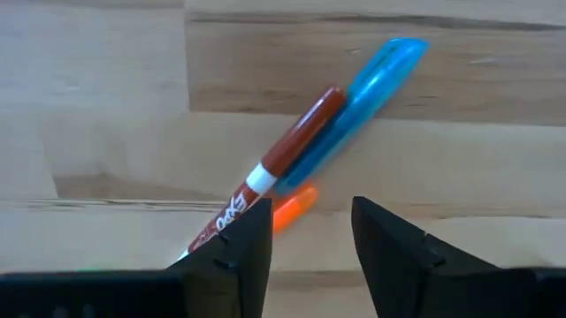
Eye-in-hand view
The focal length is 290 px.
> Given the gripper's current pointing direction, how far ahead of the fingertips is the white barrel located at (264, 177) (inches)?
1.2 inches
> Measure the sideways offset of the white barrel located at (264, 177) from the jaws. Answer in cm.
left by 2.2 centimetres
